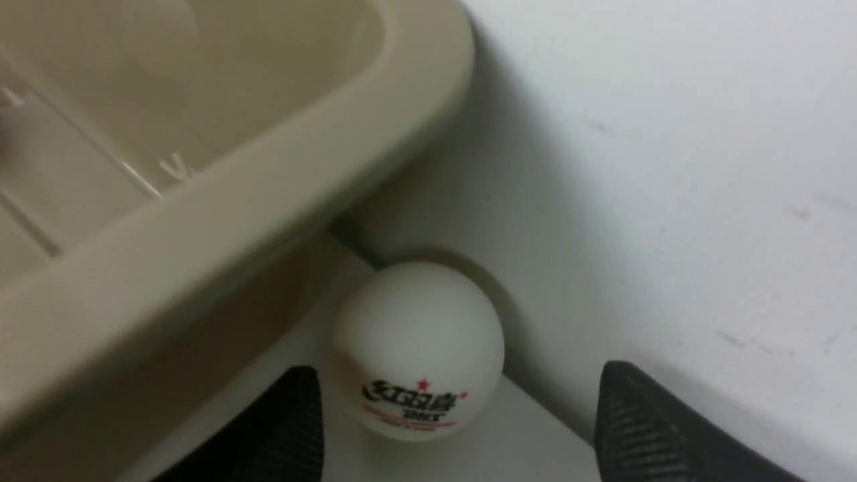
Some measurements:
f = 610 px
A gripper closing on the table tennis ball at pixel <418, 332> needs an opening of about 37 mm.
